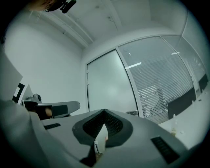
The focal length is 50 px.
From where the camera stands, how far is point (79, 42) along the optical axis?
4.907 feet

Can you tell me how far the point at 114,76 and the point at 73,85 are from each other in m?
0.966

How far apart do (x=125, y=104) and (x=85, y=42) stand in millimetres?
2204

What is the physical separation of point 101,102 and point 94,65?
0.891 m

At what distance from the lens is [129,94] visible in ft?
2.278

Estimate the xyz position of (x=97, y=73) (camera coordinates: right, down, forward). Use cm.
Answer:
(-14.9, -23.8, 106.6)

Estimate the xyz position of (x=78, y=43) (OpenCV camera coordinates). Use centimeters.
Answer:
(-104.8, -162.8, 149.1)

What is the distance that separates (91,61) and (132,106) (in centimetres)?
136.6

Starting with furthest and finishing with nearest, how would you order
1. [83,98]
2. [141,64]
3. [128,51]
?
[83,98], [128,51], [141,64]

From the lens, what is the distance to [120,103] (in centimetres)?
72.4

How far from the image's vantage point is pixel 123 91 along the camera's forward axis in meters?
0.742

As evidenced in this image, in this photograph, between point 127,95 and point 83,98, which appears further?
point 83,98

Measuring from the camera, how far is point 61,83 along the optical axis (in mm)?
833

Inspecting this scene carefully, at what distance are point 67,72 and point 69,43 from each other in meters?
1.155

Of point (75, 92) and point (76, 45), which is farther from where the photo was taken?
point (76, 45)

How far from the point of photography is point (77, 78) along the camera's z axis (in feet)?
4.089

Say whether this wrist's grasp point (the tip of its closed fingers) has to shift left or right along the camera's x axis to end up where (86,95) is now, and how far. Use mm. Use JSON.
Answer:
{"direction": "left", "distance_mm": 400}

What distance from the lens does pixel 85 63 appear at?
1356mm

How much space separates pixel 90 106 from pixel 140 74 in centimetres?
108.2

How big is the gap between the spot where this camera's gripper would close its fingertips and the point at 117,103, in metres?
0.710

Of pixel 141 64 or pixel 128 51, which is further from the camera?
pixel 128 51

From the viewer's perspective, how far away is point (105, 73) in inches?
38.37

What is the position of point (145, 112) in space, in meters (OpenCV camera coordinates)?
(0.560, 0.397, 0.510)

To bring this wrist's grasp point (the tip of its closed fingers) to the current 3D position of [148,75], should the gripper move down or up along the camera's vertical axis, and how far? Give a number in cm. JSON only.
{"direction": "up", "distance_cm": 18.8}

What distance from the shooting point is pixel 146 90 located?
57.9 centimetres

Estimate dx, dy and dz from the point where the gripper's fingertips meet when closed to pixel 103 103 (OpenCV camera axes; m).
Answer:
(-0.015, 0.283, 0.738)

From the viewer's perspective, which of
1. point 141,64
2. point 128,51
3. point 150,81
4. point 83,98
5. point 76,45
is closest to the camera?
point 150,81
